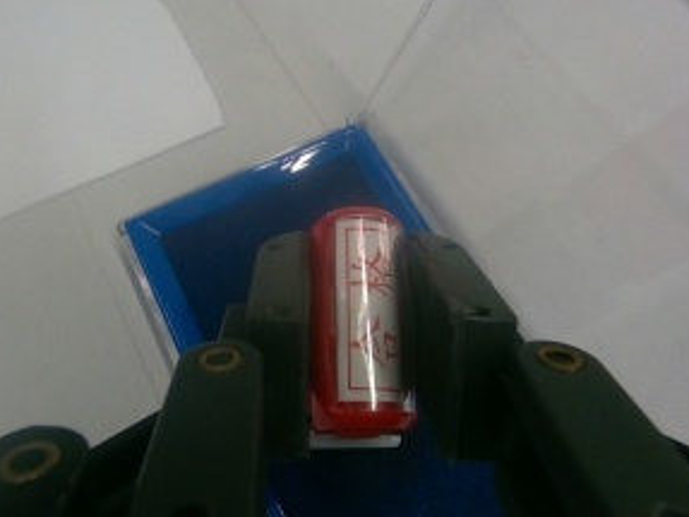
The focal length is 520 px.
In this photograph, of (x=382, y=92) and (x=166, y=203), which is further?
(x=382, y=92)

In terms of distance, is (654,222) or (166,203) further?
(654,222)

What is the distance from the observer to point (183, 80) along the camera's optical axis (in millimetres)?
194

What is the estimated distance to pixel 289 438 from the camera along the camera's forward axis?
0.078 meters

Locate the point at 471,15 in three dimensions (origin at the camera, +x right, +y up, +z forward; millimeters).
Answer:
(53, 102, 220)

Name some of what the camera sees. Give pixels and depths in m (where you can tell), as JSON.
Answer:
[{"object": "blue tray", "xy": [212, 232], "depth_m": 0.156}, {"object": "clear lid", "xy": [572, 114]}]

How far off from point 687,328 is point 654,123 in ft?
0.263

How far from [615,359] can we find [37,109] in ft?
0.710

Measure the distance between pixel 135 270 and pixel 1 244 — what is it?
46 millimetres

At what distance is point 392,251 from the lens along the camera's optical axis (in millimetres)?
99

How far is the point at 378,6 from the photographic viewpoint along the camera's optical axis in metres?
0.217

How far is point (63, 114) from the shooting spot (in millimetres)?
184

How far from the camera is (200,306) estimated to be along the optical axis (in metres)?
0.148

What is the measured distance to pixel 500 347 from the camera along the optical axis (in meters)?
0.076

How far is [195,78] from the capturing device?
0.195 meters

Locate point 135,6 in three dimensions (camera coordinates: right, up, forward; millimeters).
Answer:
(-86, 104, 206)

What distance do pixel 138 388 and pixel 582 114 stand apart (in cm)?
18.6
